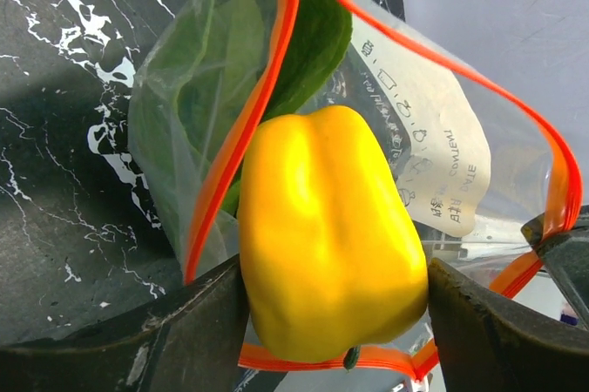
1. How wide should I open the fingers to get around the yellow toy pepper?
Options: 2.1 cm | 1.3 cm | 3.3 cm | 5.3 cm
5.3 cm
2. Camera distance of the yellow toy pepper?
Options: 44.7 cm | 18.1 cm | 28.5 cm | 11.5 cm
11.5 cm
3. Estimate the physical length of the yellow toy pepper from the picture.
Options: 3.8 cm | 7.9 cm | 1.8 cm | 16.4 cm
7.9 cm
